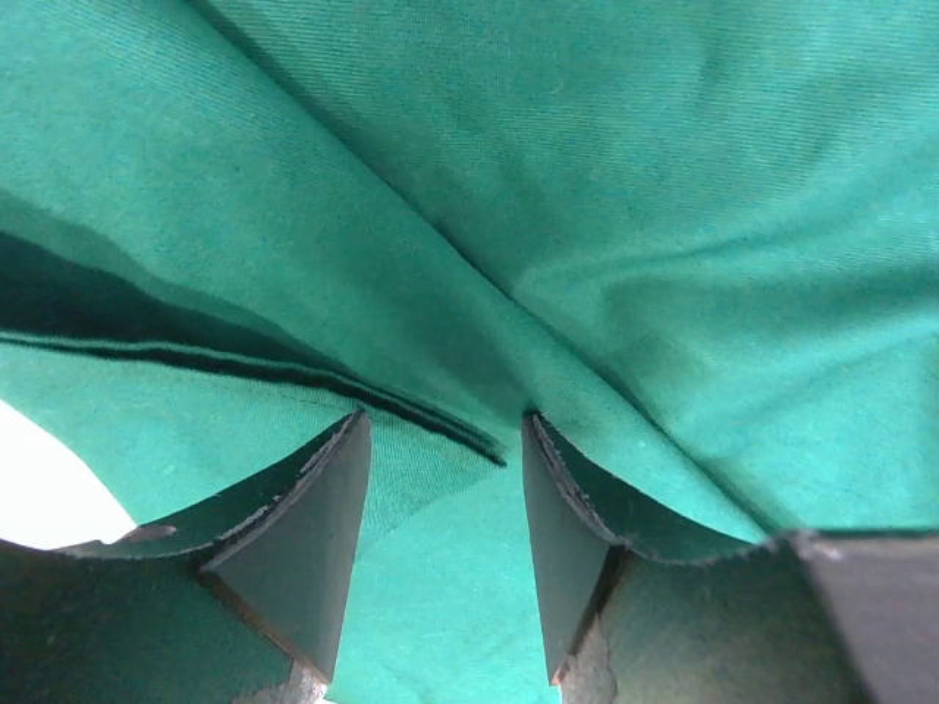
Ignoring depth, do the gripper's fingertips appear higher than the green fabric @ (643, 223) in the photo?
no
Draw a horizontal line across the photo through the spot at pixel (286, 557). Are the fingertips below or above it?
above
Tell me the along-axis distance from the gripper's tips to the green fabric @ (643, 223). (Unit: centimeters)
2.0 centimeters
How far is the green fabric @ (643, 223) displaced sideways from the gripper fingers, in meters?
0.043 meters right
